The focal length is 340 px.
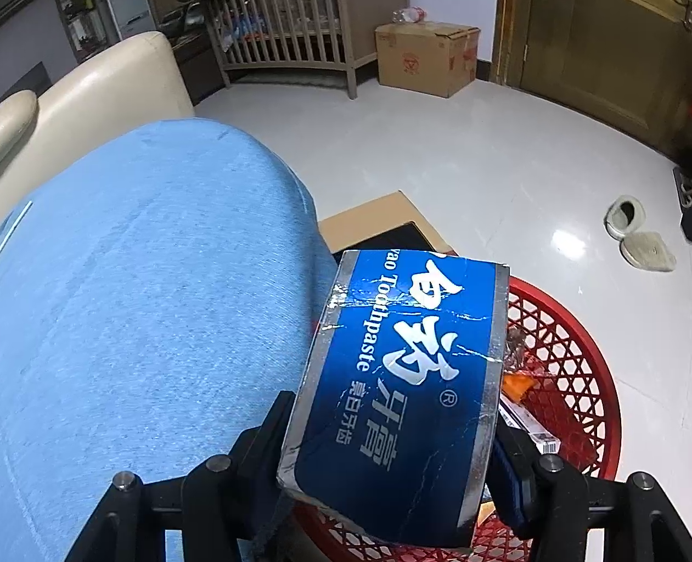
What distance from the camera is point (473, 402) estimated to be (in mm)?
78

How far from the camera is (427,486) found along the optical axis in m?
0.068

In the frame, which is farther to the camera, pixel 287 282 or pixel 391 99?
pixel 391 99

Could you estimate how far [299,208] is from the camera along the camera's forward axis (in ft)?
0.823

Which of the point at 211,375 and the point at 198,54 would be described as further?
the point at 198,54

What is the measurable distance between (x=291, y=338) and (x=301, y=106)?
1935 millimetres

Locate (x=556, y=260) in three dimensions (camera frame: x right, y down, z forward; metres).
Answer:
(0.709, -0.082, 0.983)

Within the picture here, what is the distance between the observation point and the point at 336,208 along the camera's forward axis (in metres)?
1.246

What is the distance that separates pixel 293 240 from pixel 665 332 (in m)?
1.275

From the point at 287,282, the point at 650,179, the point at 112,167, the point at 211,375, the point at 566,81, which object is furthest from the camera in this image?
the point at 566,81

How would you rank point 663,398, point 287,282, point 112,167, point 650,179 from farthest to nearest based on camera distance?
point 650,179
point 663,398
point 112,167
point 287,282

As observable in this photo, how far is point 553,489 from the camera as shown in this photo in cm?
5.4

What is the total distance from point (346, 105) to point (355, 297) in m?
1.888

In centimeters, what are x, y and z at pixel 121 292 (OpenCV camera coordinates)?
(-18.1, 0.5, 22.6)

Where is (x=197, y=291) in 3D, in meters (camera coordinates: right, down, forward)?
(-0.100, 0.006, 0.212)

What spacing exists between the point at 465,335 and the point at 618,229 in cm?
136.8

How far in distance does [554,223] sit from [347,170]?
0.857m

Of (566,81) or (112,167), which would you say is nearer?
(112,167)

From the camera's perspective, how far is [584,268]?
0.950m

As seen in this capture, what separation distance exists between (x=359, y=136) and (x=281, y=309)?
1.488 m

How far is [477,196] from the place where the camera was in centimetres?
118.7

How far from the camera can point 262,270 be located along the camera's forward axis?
21.3 centimetres

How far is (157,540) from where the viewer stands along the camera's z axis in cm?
5.2
